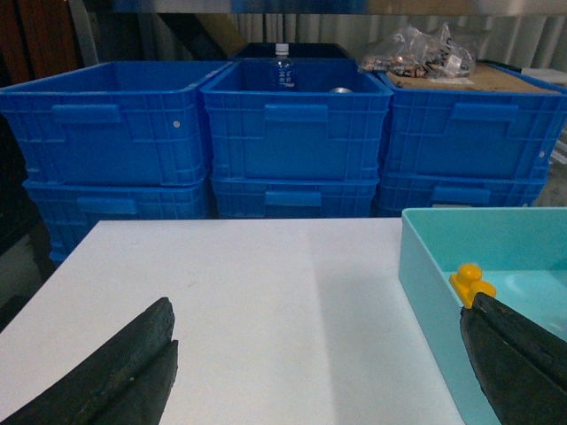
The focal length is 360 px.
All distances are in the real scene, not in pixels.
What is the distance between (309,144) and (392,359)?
373 mm

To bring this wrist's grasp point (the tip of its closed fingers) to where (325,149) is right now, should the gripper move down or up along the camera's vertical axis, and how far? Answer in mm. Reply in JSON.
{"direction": "up", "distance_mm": 149}

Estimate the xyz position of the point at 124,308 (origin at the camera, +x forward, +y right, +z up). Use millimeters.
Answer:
(447, -210, -108)

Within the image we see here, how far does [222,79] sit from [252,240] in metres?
0.338

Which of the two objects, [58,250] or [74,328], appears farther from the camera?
[58,250]

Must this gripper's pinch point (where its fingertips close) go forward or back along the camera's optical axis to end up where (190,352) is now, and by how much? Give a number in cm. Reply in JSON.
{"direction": "forward", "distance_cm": 28.6}

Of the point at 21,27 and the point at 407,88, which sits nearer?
the point at 407,88

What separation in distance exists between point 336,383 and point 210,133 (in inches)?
18.87

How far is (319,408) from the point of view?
1.087ft

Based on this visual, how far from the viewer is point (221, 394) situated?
0.343 m

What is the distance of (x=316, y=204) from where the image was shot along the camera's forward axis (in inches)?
25.84

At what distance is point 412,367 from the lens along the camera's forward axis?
0.369 m

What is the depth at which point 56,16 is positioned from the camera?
0.832m

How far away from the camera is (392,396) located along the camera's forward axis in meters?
0.341

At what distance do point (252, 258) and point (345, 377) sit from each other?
0.756ft

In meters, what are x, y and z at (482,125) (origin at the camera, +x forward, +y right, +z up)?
(0.626, 0.333, 0.171)

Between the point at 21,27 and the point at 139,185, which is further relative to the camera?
the point at 21,27

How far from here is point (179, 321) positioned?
1.399 ft

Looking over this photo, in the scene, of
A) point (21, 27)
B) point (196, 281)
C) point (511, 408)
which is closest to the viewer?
point (511, 408)

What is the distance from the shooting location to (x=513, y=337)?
8.3cm

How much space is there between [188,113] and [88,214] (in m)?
0.262

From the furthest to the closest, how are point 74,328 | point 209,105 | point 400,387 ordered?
point 209,105
point 74,328
point 400,387

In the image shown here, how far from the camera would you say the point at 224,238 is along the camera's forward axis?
57.9 cm

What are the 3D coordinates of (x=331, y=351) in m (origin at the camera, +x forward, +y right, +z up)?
(0.388, 0.042, -0.140)

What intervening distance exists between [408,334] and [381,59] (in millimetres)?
613

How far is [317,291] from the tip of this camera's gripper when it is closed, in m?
0.378

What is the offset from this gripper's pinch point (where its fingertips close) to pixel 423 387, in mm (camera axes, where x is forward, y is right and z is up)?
(249, 119, -139)
